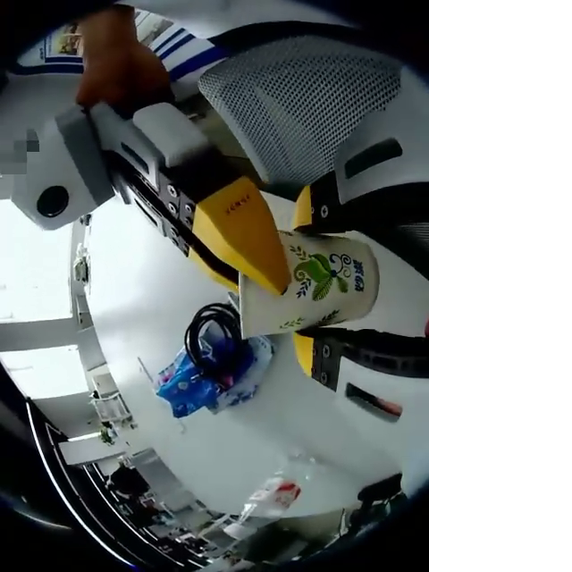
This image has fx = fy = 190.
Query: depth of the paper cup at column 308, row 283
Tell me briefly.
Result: Somewhere near 8.0 cm.
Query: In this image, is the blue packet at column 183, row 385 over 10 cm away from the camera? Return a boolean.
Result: True
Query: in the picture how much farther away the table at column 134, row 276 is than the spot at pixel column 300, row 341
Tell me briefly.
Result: By about 42.7 cm.
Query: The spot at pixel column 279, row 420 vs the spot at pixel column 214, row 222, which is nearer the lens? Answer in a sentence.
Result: That's the spot at pixel column 214, row 222.
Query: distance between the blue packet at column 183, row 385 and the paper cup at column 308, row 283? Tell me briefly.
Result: Roughly 27.6 cm.
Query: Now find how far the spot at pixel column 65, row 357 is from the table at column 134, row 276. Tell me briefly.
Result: Roughly 346.2 cm in a straight line.
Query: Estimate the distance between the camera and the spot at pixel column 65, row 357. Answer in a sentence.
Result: It's roughly 246.7 cm from the lens.
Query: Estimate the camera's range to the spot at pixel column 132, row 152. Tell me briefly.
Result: 6.6 cm, roughly.
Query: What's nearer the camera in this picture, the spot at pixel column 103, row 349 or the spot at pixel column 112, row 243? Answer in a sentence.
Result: The spot at pixel column 112, row 243 is the nearer one.
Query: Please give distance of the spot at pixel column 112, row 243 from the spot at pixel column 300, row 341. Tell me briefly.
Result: About 79.9 cm.
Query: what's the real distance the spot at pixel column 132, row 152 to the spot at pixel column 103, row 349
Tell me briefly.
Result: Around 134.2 cm, point to point.
